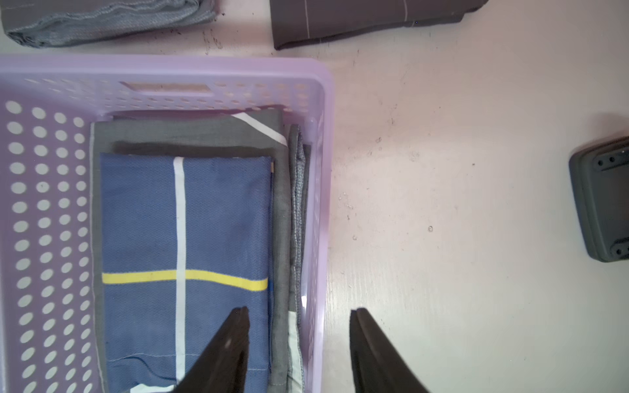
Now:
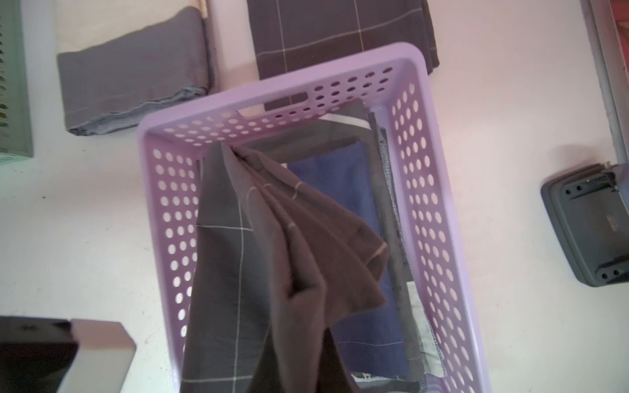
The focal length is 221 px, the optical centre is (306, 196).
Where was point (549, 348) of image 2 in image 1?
[549, 319]
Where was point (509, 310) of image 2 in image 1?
[517, 281]
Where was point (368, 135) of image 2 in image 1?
moved
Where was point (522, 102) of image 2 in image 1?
[568, 59]
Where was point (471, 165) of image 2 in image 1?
[503, 127]
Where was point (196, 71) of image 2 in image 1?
out of view
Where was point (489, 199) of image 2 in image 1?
[516, 166]
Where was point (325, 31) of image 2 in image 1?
out of view
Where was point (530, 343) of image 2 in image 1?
[532, 313]
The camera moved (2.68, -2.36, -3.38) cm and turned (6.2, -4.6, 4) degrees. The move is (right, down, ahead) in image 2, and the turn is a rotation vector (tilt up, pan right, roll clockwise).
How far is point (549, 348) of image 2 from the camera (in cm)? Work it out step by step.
Same point in image 1: (549, 319)
Lens distortion: small, but non-square pixels can throw off triangulation
Depth ≈ 23.2 cm
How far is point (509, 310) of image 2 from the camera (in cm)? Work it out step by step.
Same point in image 1: (517, 281)
Lens distortion: small, but non-square pixels can throw off triangulation
Depth ≈ 23.7 cm
